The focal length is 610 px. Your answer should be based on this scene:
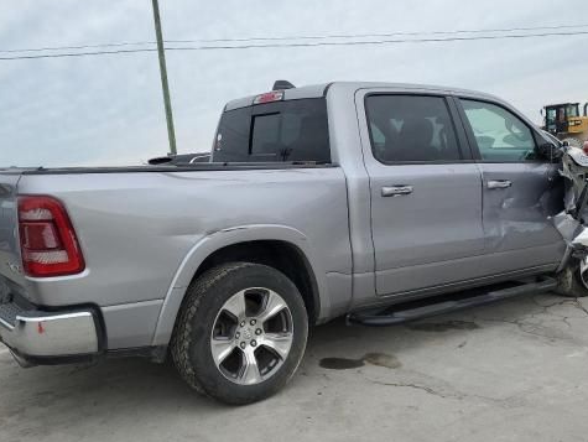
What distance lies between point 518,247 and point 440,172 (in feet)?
3.33

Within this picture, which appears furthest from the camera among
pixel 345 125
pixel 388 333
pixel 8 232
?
pixel 388 333

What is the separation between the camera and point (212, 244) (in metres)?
3.19

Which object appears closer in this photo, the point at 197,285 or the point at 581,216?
the point at 197,285

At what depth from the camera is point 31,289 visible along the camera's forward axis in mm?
2840

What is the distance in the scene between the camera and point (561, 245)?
5.05 m

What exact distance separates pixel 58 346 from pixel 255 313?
1.08 m

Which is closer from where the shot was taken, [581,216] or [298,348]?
[298,348]

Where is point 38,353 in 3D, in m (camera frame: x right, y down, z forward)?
(-1.18, 0.61, 2.80)

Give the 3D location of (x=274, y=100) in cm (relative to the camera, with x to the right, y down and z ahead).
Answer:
(-14, -85, 440)

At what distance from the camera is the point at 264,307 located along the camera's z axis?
3439 mm

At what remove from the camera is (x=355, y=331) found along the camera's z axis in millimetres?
4751

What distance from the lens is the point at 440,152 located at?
4304 mm

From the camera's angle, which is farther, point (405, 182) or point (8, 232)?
point (405, 182)

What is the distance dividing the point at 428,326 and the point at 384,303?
0.97m

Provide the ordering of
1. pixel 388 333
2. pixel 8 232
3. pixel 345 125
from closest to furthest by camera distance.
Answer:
pixel 8 232
pixel 345 125
pixel 388 333

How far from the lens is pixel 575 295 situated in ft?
18.0

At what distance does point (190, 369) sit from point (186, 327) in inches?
8.9

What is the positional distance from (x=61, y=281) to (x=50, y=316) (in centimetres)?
17

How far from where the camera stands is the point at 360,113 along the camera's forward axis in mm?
3967

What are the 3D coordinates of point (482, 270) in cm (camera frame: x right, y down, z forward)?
(137, 36, 446)

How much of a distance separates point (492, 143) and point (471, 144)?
293 millimetres

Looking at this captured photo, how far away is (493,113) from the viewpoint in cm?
485
